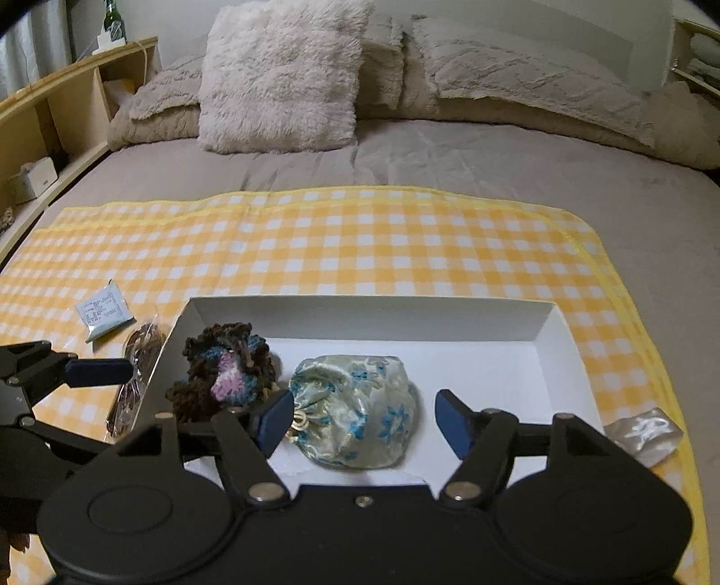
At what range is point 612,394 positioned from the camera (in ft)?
0.811

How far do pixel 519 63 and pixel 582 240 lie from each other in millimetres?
552

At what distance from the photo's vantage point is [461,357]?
0.909 ft

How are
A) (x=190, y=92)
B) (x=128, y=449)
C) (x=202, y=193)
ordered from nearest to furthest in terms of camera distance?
(x=128, y=449) → (x=202, y=193) → (x=190, y=92)

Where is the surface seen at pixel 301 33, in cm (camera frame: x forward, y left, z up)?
(46.0, 12.7, 52.8)

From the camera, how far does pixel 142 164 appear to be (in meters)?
0.584

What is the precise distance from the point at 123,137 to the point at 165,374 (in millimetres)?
831

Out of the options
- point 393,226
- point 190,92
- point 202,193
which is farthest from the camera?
point 190,92

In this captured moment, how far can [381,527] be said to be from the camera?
47 mm

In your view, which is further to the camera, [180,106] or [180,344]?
[180,106]

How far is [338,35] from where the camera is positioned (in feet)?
1.550

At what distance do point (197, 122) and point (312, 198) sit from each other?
0.502m

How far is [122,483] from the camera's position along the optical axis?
0.154 feet

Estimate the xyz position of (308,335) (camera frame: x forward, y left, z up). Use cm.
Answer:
(28.8, 5.3, -1.9)

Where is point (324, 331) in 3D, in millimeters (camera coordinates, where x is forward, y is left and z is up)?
(285, 38, -16)

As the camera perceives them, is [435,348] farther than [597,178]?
No

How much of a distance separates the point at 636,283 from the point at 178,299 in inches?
22.52

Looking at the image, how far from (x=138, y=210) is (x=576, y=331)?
25.86 inches

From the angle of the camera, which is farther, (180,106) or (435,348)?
(180,106)

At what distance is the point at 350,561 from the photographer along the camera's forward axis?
0.131ft

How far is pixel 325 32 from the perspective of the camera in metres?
0.461

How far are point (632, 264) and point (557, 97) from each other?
53.3cm

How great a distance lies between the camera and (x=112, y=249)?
39.3 centimetres
